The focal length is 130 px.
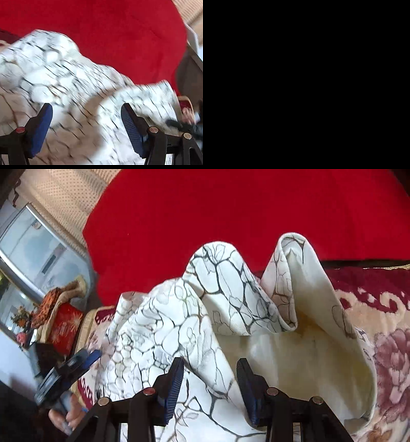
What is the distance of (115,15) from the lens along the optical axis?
432 mm

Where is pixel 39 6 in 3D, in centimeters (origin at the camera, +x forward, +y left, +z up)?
(29.7, 18.4, 23.1)

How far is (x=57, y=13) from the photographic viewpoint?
0.333 meters

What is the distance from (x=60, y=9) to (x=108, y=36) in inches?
7.82

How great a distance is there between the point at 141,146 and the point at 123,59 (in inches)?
17.63

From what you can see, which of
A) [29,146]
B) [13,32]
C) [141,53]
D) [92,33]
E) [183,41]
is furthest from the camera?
[183,41]

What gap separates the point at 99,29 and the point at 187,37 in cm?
80.5

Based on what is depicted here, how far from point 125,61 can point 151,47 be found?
175 mm

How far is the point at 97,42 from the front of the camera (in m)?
0.425

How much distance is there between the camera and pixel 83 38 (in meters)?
0.397

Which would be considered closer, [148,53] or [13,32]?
[13,32]

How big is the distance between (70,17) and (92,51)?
0.456ft

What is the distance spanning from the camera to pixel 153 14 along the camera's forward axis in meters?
0.507

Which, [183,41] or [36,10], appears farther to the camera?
[183,41]

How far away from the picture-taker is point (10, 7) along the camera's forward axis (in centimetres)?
24.9

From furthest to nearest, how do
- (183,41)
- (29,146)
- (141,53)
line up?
(183,41) → (141,53) → (29,146)

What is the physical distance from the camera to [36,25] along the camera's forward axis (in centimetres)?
31.1

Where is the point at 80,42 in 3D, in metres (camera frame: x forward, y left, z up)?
(0.396, 0.067, 0.132)

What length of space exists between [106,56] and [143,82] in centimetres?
24.5

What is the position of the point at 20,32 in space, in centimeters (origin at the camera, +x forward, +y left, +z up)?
(29.0, 23.4, 14.6)

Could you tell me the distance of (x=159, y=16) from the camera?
0.529 meters

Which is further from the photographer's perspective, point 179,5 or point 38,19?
point 179,5

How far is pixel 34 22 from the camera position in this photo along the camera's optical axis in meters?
0.304
